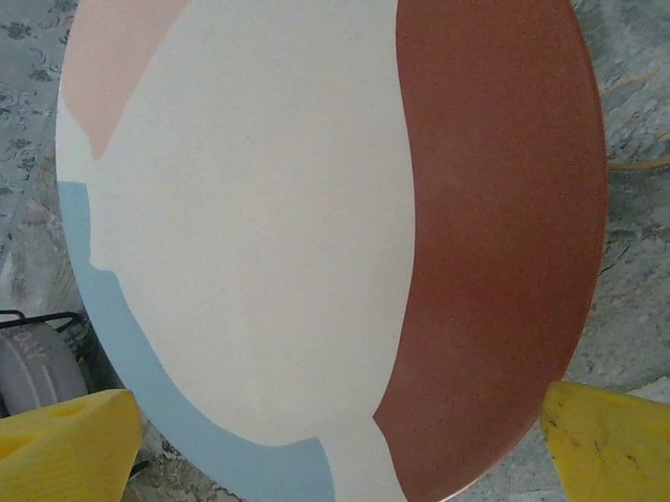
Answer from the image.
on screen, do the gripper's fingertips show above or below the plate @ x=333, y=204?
Below
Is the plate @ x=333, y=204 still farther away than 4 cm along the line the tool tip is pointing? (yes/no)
Yes
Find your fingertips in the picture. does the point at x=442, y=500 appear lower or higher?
Lower
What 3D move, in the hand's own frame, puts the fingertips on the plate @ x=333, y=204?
Left 0.2 cm; up 2.7 cm; forward 6.5 cm
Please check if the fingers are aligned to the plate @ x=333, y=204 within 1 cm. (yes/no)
No
